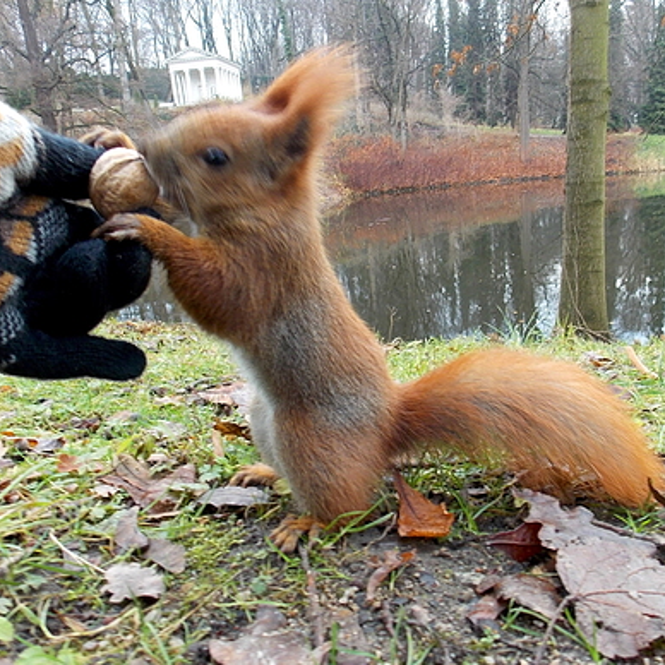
Report the depth value at the walnut at pixel [120, 182].
a: 91.9 centimeters
b: 45.9 centimeters
b
Tell me how far into the scene pixel [299, 329] sits, measured from the camera.
a: 50.1 centimeters
b: 103.9 centimeters
a
How far off is the red squirrel at pixel [331, 343] from whoever took this picture?
a: 23.3 centimeters
b: 50.5 centimeters
b
Distance from camera: which is greater, pixel [395, 407] or the brown leaf on grass at pixel [616, 581]?
a: pixel [395, 407]
b: the brown leaf on grass at pixel [616, 581]
a
What depth would a depth sensor at the camera report for pixel [547, 405]?
a: 9.8 centimeters
b: 47.8 centimeters
c: 16.6 centimeters
d: 28.2 centimeters
b
Where along the depth axis is pixel [117, 191], counting from the camera?
a: 90.0 centimeters
b: 45.8 centimeters
b
